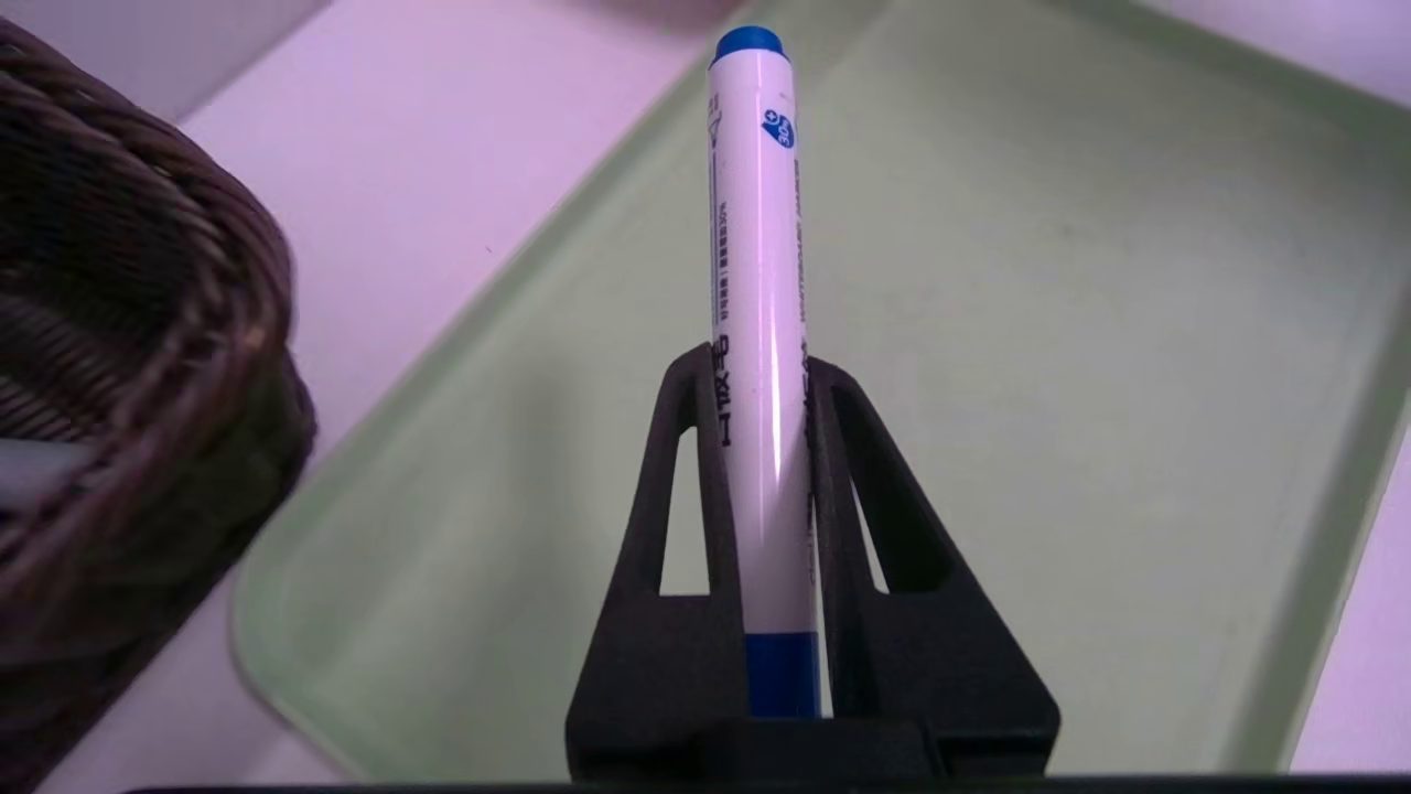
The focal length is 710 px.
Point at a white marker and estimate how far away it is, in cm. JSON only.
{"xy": [756, 277], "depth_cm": 11.9}
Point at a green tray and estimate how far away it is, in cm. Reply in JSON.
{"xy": [1101, 330], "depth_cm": 24.2}
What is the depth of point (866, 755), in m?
0.061
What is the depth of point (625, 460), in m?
0.229
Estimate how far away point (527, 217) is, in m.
0.268
